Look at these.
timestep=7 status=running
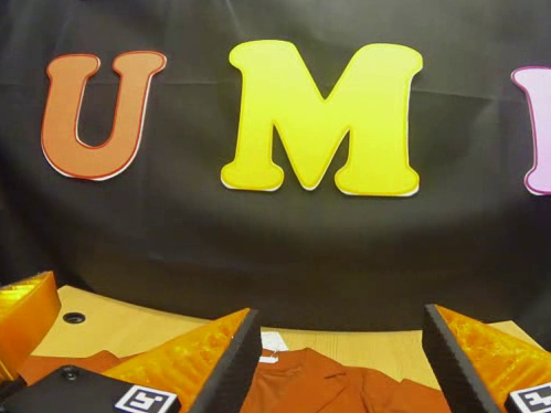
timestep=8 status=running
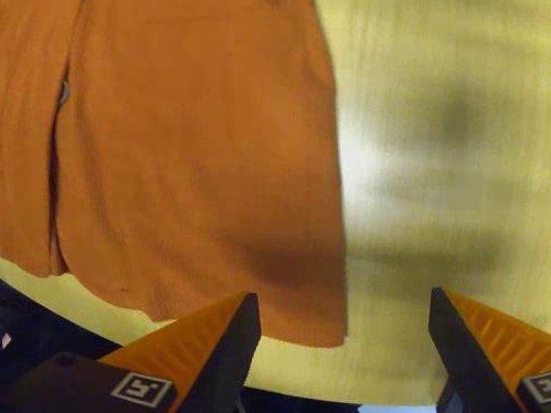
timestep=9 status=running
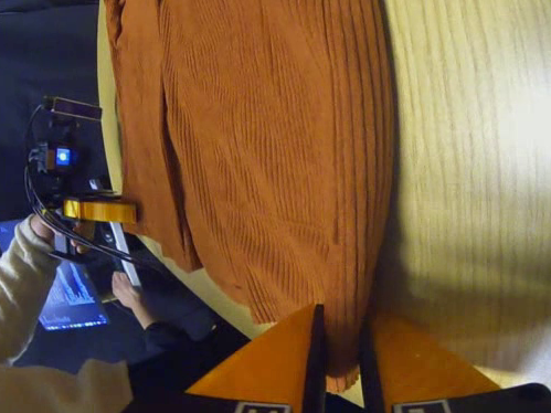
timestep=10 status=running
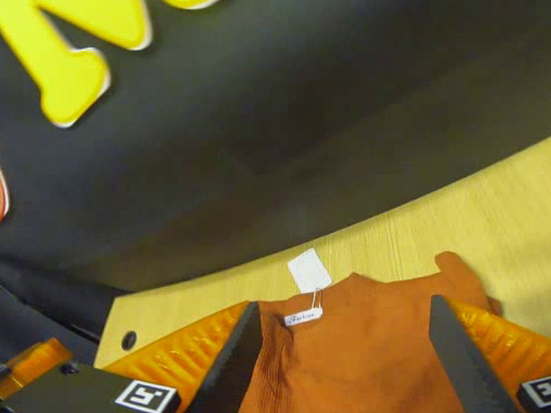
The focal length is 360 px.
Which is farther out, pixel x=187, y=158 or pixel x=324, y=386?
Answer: The more distant is pixel x=187, y=158.
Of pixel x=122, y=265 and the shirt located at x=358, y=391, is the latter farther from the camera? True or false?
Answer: False.
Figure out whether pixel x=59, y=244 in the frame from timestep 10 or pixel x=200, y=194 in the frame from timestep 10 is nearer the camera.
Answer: Should be pixel x=200, y=194 in the frame from timestep 10.
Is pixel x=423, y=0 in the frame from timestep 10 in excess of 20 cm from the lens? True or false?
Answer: True.
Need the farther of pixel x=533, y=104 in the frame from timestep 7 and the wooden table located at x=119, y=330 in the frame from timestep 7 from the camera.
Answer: Farther: the wooden table located at x=119, y=330 in the frame from timestep 7
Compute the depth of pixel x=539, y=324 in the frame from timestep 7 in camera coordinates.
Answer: I'd say 67 cm.
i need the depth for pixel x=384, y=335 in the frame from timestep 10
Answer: I'd say 34 cm.
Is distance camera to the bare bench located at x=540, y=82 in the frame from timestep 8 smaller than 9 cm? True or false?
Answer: False.
